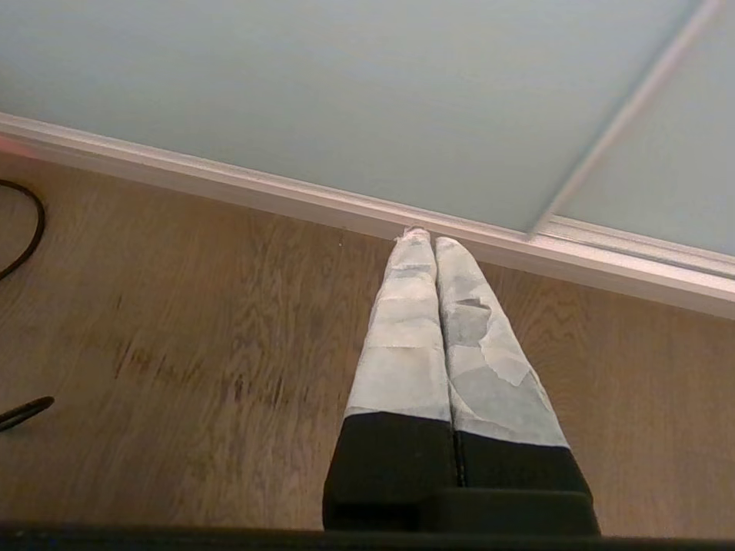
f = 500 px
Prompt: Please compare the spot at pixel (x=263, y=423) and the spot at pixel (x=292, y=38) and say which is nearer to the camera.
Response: The spot at pixel (x=292, y=38).

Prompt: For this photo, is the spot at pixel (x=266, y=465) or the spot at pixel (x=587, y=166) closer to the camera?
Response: The spot at pixel (x=587, y=166).

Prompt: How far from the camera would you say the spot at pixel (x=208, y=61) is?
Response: 0.560 metres.

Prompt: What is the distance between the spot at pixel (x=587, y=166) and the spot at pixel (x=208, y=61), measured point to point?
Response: 0.445 metres.

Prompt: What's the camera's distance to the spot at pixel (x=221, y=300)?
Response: 0.755 metres.

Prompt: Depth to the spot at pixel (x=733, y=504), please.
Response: 0.686 metres.

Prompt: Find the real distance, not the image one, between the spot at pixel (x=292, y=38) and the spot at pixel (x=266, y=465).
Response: 0.529 metres.

